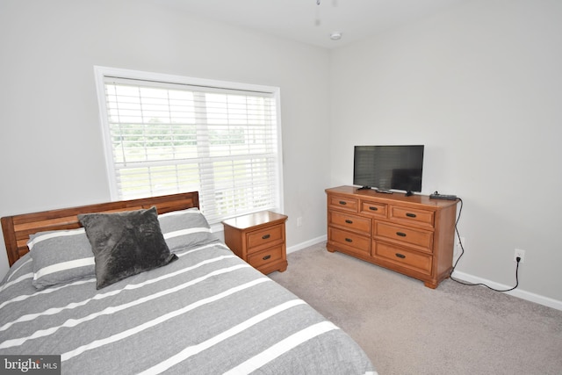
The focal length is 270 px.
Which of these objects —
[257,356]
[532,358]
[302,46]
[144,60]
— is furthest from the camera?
[302,46]

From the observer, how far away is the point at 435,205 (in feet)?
8.17

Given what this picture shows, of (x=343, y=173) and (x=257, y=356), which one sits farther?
(x=343, y=173)

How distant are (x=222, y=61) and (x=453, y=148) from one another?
2.52m

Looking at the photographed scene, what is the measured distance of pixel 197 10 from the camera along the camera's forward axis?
2.49 metres

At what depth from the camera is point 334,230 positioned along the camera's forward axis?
11.5 feet

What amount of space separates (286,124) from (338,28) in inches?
46.9

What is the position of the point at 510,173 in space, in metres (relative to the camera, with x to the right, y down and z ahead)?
(2.05, -0.13, 2.42)

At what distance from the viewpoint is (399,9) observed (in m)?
2.61

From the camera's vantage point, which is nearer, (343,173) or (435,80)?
(435,80)

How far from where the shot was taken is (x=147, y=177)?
8.20ft

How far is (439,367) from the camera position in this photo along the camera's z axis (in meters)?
1.73

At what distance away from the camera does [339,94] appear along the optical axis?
12.3 ft

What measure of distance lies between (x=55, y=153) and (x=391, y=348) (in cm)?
287

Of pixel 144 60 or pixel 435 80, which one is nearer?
pixel 144 60

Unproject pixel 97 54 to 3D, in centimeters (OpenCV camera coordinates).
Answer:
(-146, -105, 215)

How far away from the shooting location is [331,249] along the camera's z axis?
3.58 meters

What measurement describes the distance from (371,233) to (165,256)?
7.16 feet

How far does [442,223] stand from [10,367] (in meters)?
3.00

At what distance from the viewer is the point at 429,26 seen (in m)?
2.79

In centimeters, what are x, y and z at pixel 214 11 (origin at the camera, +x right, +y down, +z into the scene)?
(-62, -164, 254)

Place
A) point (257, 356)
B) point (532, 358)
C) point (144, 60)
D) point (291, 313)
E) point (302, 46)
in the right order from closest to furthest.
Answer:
point (257, 356)
point (291, 313)
point (532, 358)
point (144, 60)
point (302, 46)

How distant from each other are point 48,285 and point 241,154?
2009mm
